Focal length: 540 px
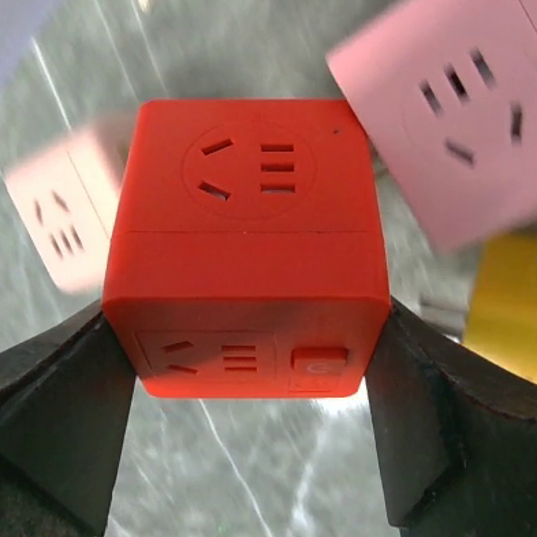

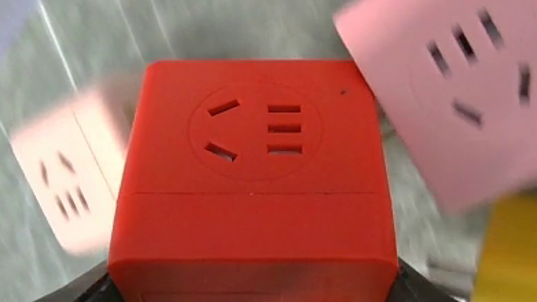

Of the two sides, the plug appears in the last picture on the right.
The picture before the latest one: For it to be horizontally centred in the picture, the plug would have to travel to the left.
